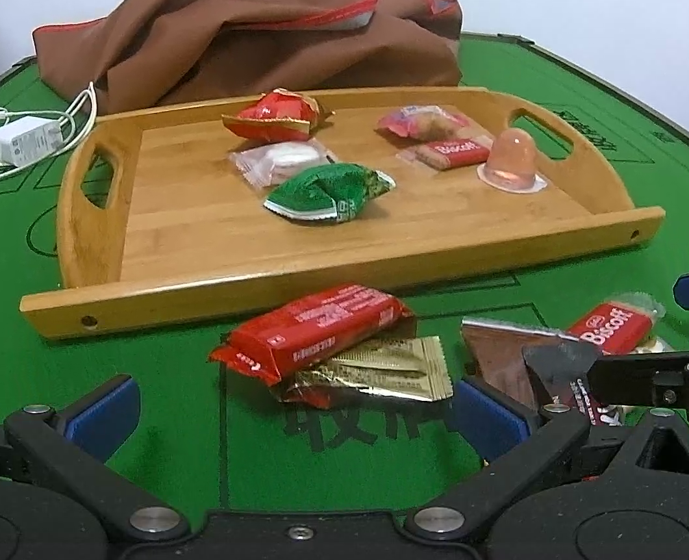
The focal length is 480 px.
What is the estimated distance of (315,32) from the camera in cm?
39.5

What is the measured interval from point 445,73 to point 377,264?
0.992 ft

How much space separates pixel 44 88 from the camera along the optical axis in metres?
0.544

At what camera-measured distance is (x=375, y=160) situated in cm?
33.9

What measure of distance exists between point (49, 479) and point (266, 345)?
10.2 cm

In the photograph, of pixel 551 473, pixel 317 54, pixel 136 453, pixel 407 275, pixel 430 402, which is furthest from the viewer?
pixel 317 54

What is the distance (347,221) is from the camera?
0.897ft

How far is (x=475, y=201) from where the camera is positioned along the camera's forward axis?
299 millimetres

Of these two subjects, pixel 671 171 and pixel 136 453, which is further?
pixel 671 171

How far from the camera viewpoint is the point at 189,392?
18.8cm

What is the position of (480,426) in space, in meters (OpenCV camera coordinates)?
(0.036, 0.039, 0.121)

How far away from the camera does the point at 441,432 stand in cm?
18.0

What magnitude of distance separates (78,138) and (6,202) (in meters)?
0.104

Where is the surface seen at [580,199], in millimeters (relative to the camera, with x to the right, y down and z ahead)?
(166, -54, 309)

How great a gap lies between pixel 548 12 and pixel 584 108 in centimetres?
48.4

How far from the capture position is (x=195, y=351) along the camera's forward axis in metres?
0.206

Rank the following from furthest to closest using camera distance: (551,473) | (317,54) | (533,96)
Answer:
(533,96), (317,54), (551,473)

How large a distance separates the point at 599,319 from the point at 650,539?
18.6 cm

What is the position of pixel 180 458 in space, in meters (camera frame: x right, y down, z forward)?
(-0.060, 0.067, 0.164)

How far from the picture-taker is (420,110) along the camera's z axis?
0.358 m

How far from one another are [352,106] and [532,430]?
1.240 ft

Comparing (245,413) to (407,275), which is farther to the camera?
(407,275)

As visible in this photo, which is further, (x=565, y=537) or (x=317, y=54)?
(x=317, y=54)
